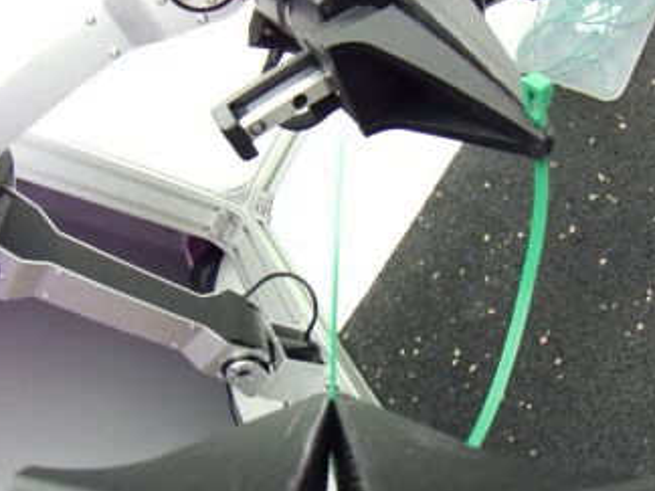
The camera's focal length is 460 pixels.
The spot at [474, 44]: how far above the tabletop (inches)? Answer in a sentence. It's 9.3 inches up.
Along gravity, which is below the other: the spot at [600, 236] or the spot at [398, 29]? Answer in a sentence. The spot at [600, 236] is lower.
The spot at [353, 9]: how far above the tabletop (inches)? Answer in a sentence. Its height is 10.2 inches.
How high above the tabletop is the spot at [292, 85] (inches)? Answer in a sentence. It's 10.3 inches up.
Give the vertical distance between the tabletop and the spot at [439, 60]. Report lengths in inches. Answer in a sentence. Its height is 9.6 inches.
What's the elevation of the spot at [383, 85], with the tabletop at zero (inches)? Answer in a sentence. Its height is 9.4 inches.
